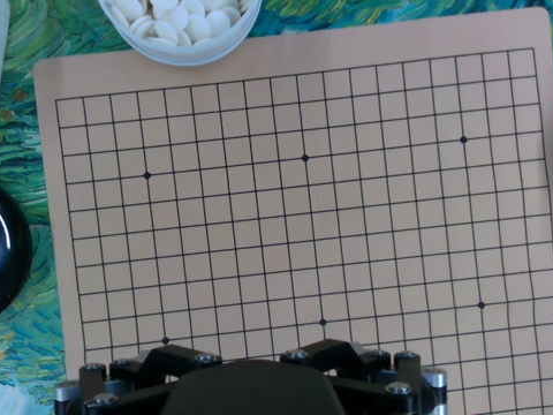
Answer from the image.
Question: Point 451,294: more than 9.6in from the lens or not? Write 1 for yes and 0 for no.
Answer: 1

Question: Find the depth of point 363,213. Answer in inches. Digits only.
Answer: 17.9

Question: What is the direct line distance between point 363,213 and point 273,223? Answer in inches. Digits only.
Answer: 3.1

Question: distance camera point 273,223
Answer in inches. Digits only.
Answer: 17.7

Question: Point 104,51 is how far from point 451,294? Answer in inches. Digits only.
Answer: 14.3

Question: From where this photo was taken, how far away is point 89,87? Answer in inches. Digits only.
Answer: 17.3

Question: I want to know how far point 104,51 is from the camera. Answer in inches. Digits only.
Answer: 17.3

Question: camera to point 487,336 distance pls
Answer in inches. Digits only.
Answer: 18.1

